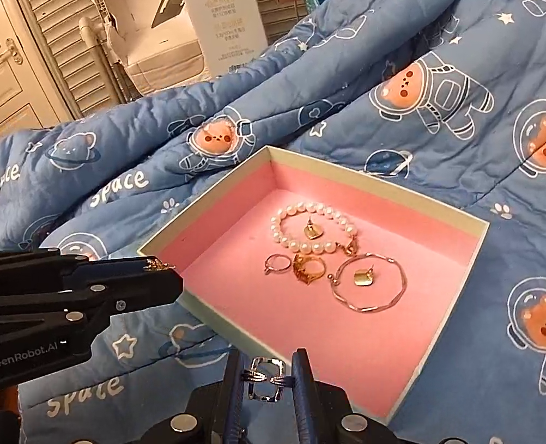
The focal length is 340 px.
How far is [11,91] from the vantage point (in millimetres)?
1458

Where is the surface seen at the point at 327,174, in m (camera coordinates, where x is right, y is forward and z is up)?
(0.044, 0.270, 0.040)

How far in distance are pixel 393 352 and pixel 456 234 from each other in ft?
0.312

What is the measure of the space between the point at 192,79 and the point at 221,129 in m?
0.909

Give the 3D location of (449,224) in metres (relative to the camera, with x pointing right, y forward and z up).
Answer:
(0.124, 0.212, 0.002)

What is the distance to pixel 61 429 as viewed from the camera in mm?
172

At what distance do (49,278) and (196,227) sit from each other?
0.133m

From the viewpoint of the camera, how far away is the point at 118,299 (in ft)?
0.453

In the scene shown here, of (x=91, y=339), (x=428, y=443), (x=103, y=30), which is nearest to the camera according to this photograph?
(x=91, y=339)

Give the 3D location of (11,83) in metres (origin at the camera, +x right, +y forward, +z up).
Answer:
(-1.534, 1.427, 0.913)

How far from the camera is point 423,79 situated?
260mm

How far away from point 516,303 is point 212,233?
0.249m

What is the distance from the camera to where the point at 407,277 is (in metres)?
0.227

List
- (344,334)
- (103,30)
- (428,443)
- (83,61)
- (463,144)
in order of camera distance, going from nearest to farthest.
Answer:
(428,443)
(344,334)
(463,144)
(103,30)
(83,61)

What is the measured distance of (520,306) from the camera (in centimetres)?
18.6

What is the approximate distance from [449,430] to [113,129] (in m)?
0.390

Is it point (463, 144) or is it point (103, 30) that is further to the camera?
point (103, 30)

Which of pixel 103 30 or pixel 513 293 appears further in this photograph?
pixel 103 30

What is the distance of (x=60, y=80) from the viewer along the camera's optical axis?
114.7 centimetres

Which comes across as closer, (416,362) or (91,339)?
(91,339)

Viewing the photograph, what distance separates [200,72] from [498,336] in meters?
1.190

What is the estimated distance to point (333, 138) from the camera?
0.331 meters

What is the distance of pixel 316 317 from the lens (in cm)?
21.9
